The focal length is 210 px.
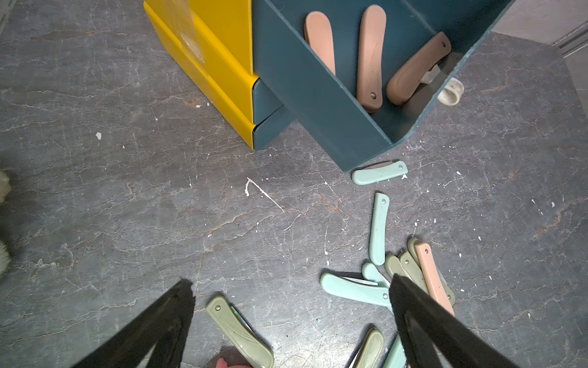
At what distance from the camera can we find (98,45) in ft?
0.989

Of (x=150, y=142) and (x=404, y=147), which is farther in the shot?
(x=404, y=147)

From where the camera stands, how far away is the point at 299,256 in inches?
11.06

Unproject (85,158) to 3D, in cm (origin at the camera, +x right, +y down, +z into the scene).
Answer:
(-26.6, -2.1, 26.3)

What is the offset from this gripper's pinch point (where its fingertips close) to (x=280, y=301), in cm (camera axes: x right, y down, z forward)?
(-1.7, 10.0, 16.8)

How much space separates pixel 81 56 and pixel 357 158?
408mm

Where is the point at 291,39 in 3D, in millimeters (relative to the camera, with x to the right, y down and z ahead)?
(-1, -68, 109)

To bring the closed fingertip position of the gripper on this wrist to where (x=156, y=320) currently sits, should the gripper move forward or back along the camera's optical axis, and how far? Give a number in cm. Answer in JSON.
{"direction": "back", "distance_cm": 2.4}

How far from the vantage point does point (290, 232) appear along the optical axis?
0.286m

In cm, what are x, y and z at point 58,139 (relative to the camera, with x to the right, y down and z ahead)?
(-30.1, -4.4, 26.3)

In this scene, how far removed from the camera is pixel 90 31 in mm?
305

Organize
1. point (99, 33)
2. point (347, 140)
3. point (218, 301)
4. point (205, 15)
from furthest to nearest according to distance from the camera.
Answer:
point (99, 33) > point (218, 301) > point (205, 15) > point (347, 140)

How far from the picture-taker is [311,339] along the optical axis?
260 mm

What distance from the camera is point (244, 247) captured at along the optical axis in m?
0.271

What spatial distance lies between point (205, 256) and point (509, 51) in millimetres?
744

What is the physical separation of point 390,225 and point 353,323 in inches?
5.49

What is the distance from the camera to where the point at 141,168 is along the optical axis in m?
0.272

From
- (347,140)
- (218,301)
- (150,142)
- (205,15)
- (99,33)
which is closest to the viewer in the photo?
(347,140)

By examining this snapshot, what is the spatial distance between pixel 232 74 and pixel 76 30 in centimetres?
31.7

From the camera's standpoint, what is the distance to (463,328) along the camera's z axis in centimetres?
6.4

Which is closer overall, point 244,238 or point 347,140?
point 347,140

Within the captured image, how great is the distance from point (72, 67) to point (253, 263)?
359mm

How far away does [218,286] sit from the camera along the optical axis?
0.255 metres

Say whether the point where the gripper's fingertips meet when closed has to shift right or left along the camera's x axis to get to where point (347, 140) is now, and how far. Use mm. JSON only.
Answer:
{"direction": "right", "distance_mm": 33}

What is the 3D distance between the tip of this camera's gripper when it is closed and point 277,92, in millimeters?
122

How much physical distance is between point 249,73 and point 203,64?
3.72 inches

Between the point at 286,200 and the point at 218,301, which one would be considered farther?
the point at 286,200
